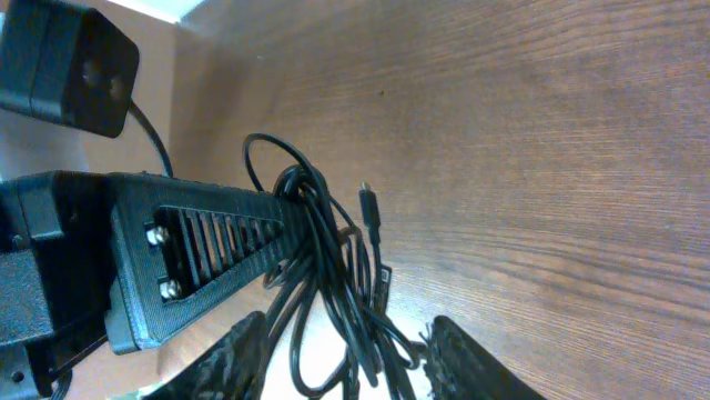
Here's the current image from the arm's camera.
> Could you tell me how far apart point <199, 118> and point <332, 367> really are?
~0.544 m
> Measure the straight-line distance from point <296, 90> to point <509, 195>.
~0.318 m
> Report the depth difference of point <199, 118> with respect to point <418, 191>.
~0.377 m
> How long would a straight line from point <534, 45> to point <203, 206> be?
~0.263 m
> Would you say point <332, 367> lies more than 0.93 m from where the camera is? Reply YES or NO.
NO
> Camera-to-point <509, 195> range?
~0.278 m
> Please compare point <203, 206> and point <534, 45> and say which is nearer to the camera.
Point <203, 206>
